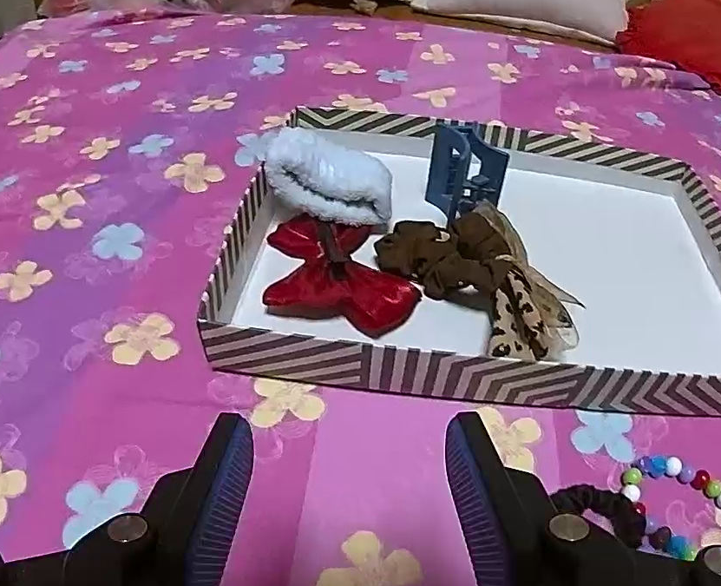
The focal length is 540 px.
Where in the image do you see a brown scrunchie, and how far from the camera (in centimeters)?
(432,257), 29.5 centimeters

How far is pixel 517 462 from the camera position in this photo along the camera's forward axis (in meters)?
0.234

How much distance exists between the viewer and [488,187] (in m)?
0.323

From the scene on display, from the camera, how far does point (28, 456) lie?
219 millimetres

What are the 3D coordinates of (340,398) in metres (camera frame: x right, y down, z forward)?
(-0.010, 0.052, 0.257)

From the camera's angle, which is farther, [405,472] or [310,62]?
[310,62]

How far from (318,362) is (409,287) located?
76mm

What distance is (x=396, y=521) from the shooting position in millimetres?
213

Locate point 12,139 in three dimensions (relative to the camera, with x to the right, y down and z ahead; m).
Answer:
(-0.351, -0.155, 0.441)

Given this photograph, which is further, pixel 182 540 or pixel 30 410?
pixel 30 410

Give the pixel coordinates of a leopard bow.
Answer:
(519, 306)

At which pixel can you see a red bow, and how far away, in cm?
(341, 282), 28.3 cm

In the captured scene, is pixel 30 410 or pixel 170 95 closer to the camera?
pixel 30 410

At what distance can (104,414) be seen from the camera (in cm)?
24.1

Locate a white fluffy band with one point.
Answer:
(329, 179)

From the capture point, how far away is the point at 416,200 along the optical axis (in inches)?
14.58

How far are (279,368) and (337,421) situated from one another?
37 mm

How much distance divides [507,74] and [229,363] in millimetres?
476

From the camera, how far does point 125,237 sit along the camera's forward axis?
33.4cm

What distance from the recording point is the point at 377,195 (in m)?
0.318

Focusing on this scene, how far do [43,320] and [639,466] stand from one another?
33.7 cm

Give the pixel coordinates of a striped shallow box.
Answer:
[488, 378]
